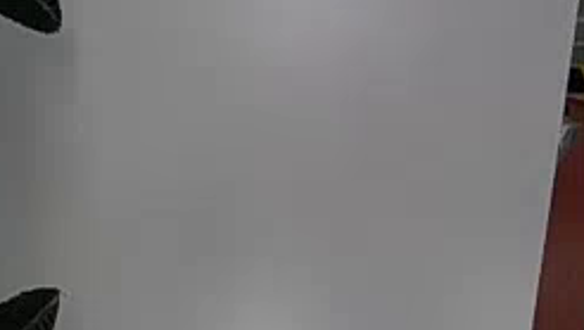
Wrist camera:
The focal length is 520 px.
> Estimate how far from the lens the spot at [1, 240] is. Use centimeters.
Roughly 19.4 centimeters
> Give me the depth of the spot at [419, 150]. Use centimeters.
Roughly 33.9 centimeters
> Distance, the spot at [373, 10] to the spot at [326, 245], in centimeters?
Roughly 13.9 centimeters
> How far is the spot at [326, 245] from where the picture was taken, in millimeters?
Roughly 300 millimeters
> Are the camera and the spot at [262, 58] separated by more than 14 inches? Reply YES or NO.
NO
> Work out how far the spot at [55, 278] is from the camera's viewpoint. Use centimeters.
Roughly 20.8 centimeters
